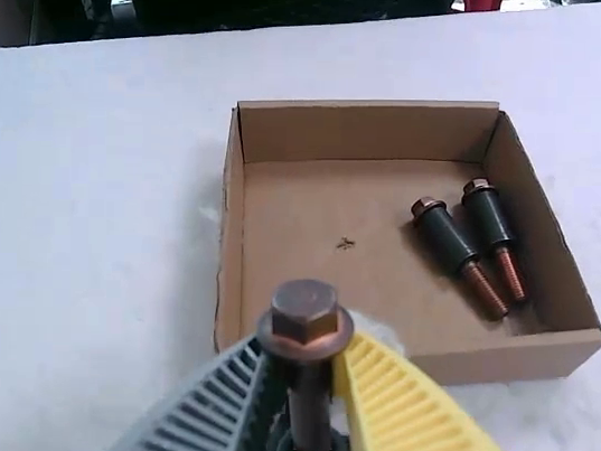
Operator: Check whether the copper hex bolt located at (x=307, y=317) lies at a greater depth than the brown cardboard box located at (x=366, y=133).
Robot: No
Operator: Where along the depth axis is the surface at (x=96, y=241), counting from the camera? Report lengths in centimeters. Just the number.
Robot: 29.1
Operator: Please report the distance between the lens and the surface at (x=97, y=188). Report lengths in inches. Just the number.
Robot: 12.5
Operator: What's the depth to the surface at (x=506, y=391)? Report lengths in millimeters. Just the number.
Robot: 232
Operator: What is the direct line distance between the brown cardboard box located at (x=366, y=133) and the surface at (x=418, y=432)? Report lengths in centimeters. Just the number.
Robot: 23.9
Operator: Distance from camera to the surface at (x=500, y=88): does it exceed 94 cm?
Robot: No
